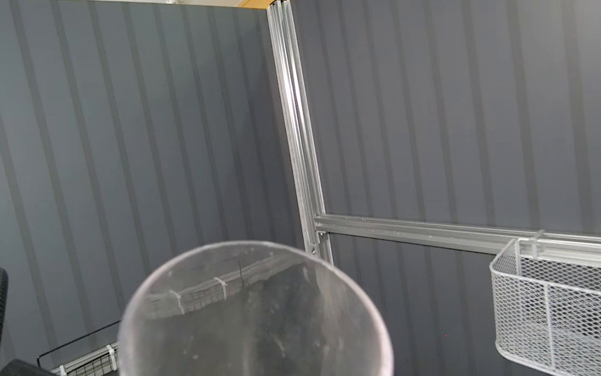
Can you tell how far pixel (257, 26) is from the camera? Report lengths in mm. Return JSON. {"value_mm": 802}
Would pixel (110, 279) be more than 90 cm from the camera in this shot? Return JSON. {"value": false}
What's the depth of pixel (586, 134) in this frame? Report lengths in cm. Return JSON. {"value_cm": 50}
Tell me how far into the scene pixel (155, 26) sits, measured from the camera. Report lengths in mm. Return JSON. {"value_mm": 648}
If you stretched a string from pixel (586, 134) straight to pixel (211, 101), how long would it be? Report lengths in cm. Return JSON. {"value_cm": 59}
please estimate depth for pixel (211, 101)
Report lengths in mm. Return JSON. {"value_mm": 723}
